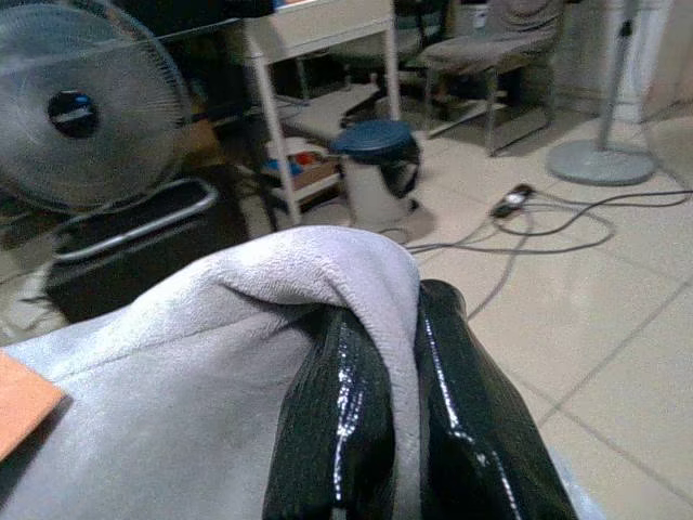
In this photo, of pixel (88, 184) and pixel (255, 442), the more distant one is pixel (88, 184).
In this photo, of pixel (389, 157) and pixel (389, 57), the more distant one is pixel (389, 57).
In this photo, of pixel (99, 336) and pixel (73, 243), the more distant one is pixel (73, 243).
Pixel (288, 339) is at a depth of 3.7 in.
